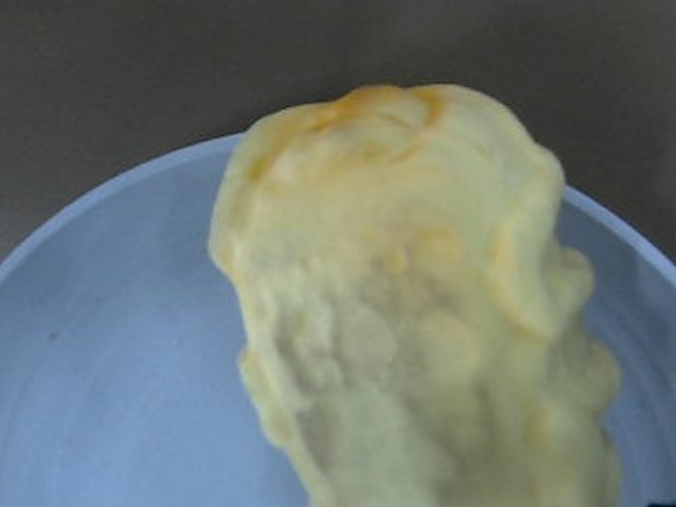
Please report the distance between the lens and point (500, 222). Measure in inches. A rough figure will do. The camera is 5 in from point (500, 222).
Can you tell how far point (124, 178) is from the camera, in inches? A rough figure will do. Somewhere near 7 in.
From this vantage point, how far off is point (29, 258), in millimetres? Maybe 185 mm.
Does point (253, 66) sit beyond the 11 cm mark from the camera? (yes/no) yes
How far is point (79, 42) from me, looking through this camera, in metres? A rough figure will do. Estimated at 0.21 m.
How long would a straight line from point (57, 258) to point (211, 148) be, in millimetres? It's about 45 mm.
